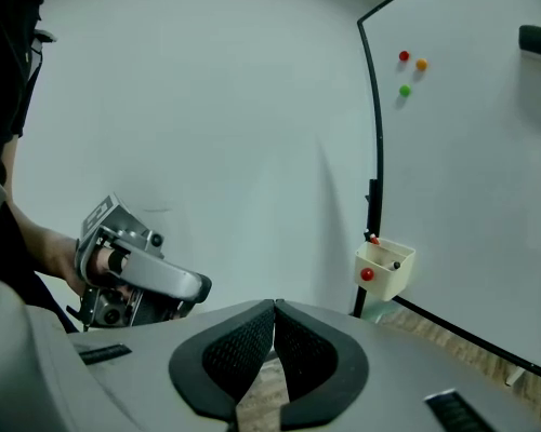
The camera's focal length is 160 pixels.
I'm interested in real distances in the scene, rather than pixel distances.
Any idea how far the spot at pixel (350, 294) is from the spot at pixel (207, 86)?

~59.7 inches

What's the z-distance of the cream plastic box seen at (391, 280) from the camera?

~11.1 inches

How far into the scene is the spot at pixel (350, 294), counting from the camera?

~42.3 inches

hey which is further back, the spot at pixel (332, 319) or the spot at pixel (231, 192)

the spot at pixel (231, 192)

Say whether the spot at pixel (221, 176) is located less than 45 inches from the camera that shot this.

yes

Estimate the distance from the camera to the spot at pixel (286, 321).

~3.3 inches

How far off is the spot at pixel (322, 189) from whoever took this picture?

~33.1 inches

